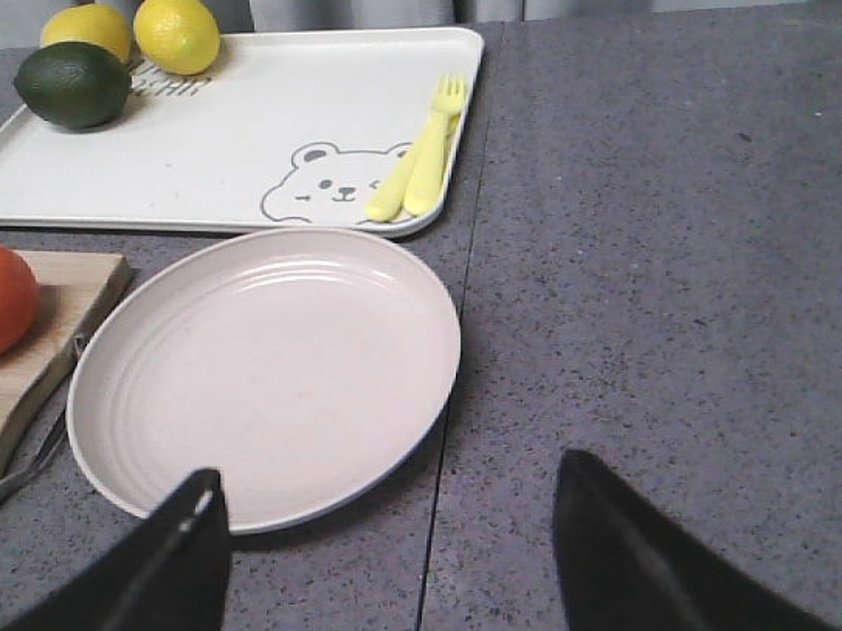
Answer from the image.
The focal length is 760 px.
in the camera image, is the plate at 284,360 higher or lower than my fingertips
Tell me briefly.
In the camera image, the plate at 284,360 appears higher than the fingertips.
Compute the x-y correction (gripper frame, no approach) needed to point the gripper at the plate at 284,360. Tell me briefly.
Go 5.5 cm to the left and 9.8 cm down.
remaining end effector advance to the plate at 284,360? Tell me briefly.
27.4 cm along the approach axis.
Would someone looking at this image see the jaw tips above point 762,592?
Yes.
